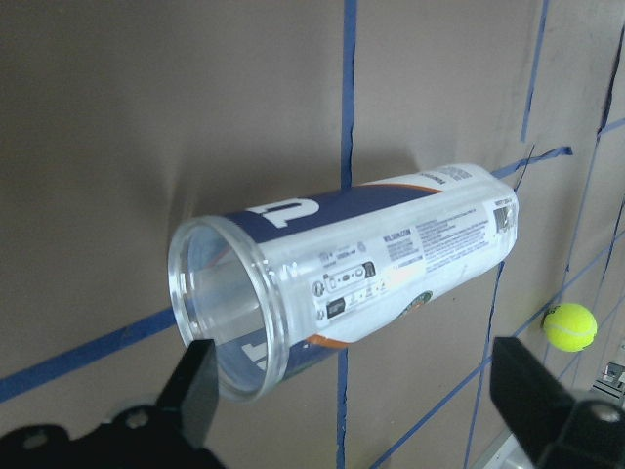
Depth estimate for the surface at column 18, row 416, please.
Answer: about 0.176 meters
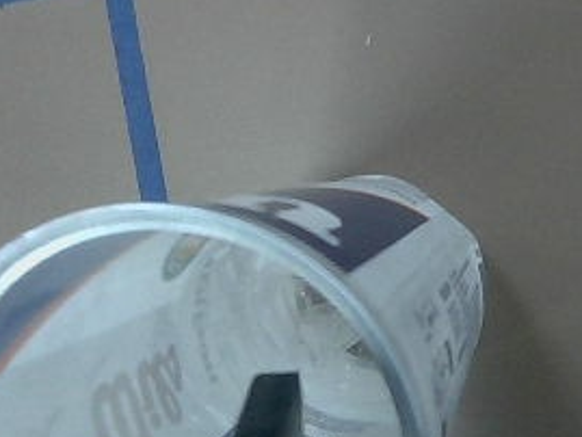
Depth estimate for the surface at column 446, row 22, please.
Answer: about 0.333 meters
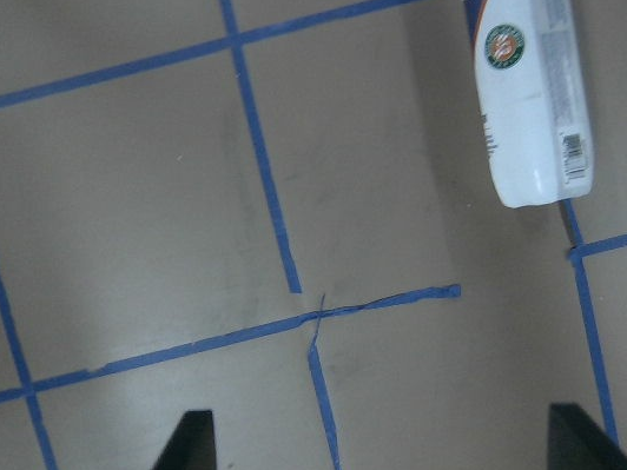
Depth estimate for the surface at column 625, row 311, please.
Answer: about 0.468 meters
